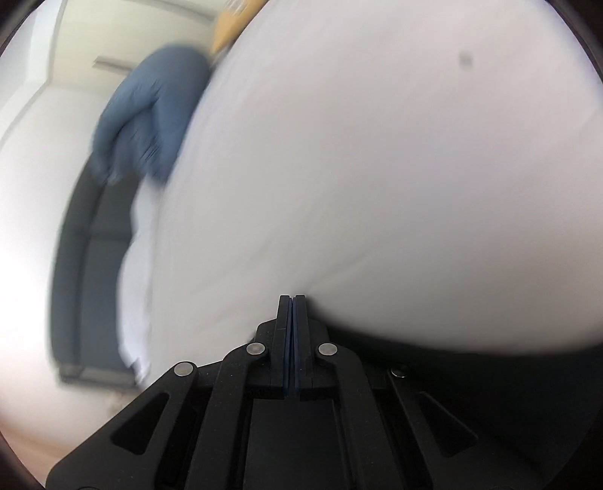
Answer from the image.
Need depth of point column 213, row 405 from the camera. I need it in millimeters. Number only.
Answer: 43
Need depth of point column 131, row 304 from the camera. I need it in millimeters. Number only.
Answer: 667
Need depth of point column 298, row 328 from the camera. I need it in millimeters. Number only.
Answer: 81
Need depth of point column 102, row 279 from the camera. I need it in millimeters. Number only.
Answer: 878
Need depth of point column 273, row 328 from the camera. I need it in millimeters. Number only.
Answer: 84
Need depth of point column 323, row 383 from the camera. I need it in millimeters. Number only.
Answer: 56
